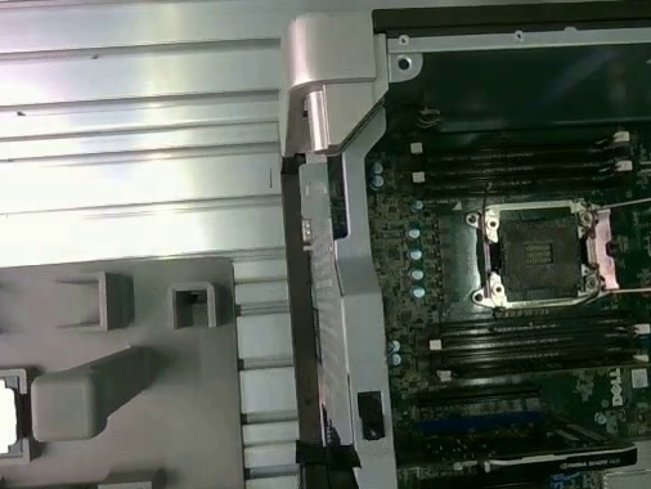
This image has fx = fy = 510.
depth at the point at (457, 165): 37.5cm
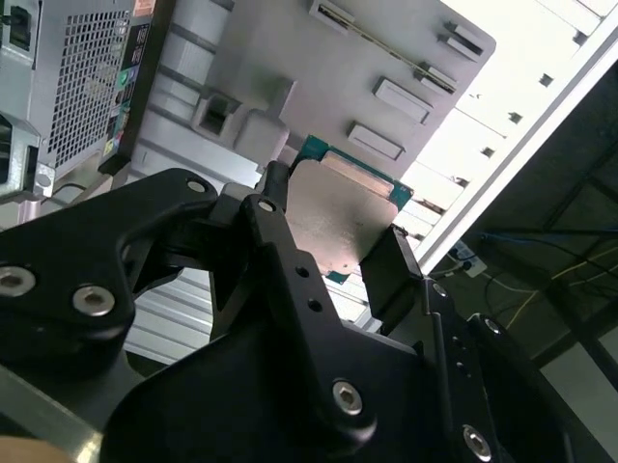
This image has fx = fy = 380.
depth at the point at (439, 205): 42.6cm
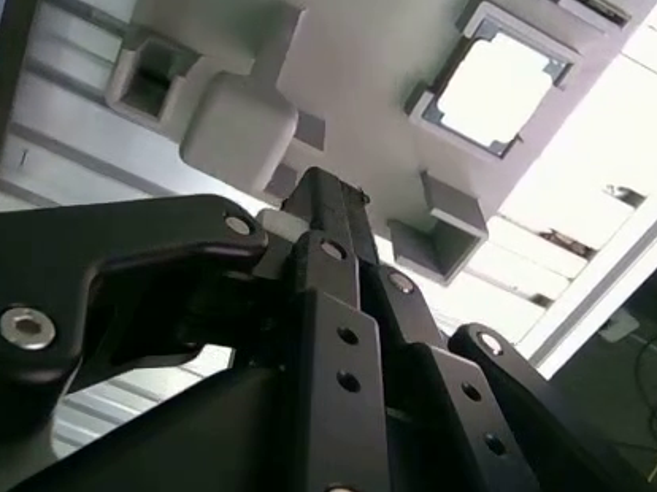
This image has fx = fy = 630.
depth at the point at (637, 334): 144.4cm
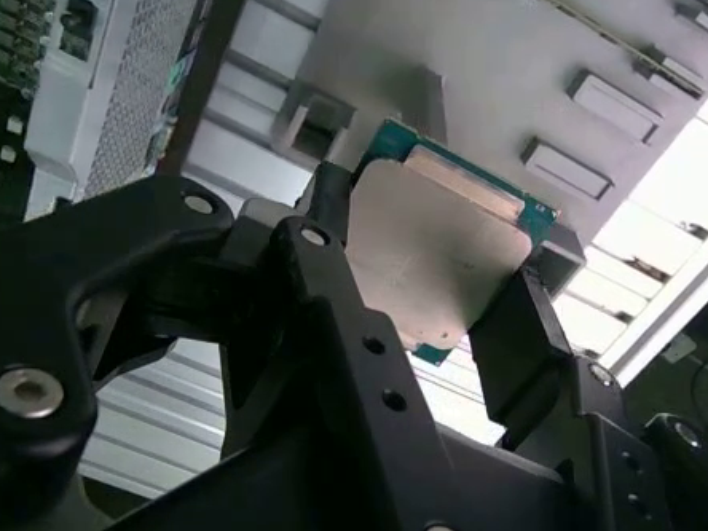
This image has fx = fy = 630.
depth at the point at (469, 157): 39.1cm
